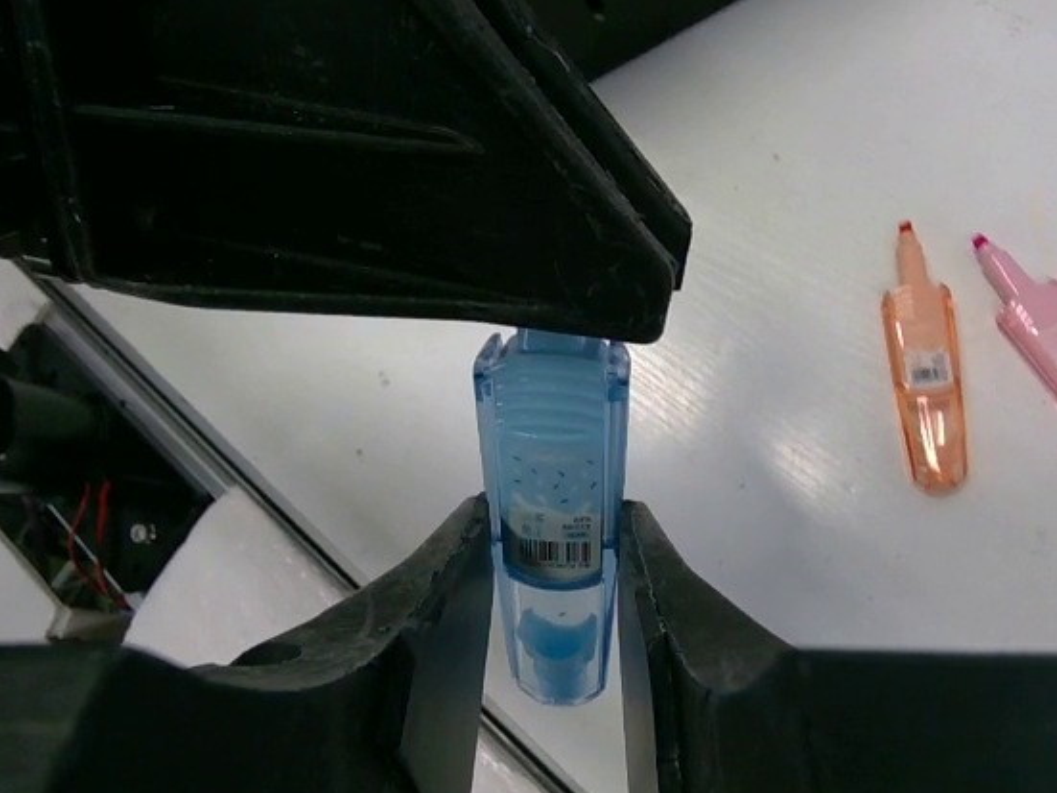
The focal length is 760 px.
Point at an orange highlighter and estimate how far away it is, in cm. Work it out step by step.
Location: (919, 317)
Opposite edges: (905, 223), (943, 491)
Size in the image = sqrt((943 - 905)^2 + (491 - 223)^2) = 271 px
True size ≈ 11.4 cm
Distance = focal length * true size / size in the image = 760 * 11.4 / 271 = 32.0 cm
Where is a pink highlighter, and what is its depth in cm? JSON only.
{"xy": [1042, 321], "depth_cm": 28.8}
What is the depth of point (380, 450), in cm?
38.5
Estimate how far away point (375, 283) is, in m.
0.107
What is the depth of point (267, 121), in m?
0.097
